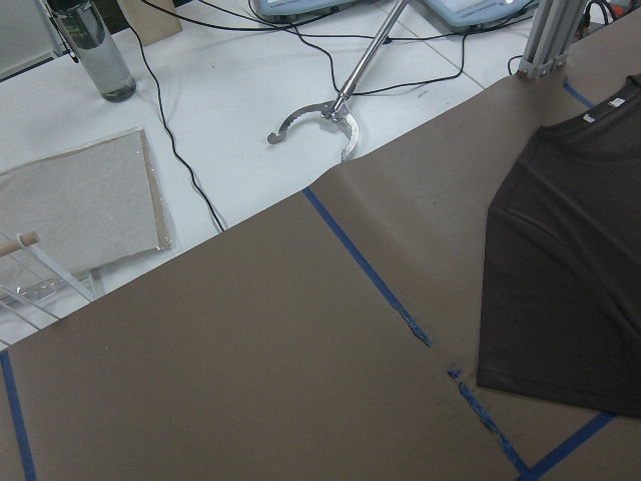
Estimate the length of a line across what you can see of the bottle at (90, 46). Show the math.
True span: about 6.5 cm
Endpoints: (77, 55), (109, 35)
Apparent span = sqrt((109 - 77)^2 + (55 - 35)^2) = 38 px
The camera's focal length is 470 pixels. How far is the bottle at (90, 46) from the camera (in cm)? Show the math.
Depth = focal length * true span / apparent span = 470 * 6.5 / 38 = 80.4 cm
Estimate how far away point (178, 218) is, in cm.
73.6
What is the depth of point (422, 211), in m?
0.576
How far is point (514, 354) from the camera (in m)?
0.474
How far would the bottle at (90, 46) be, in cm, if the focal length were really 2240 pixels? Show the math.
Depth = focal length * true span / apparent span = 2240 * 6.5 / 38 = 383.2 cm
